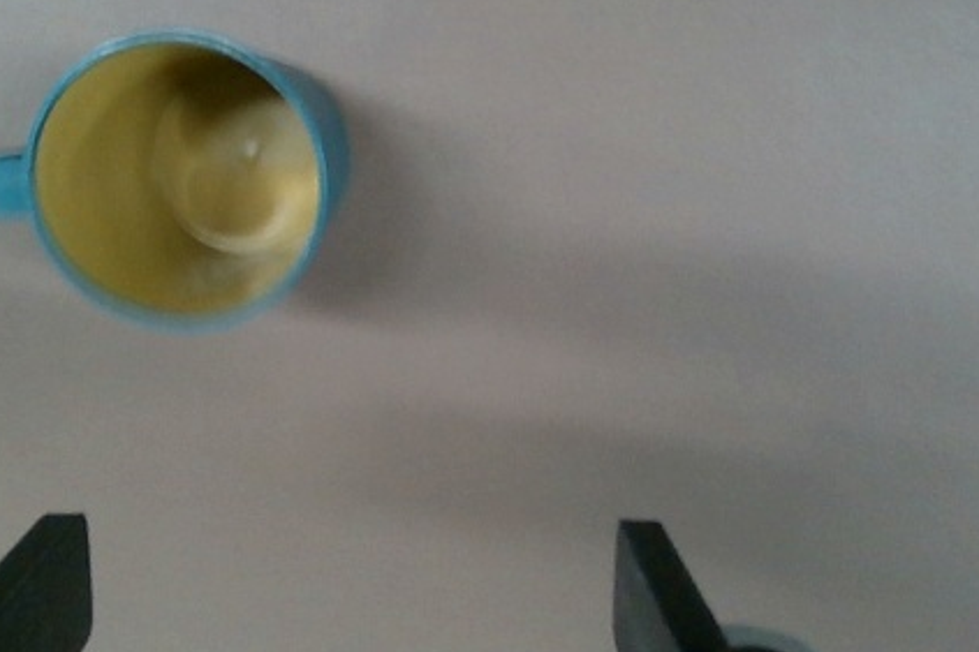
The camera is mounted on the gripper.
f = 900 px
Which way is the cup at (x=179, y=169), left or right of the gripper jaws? left
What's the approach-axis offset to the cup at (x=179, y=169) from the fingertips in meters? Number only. 0.18
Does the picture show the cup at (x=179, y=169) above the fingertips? yes
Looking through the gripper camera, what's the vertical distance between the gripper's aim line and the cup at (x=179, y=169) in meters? 0.06 up
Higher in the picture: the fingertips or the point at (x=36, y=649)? the fingertips
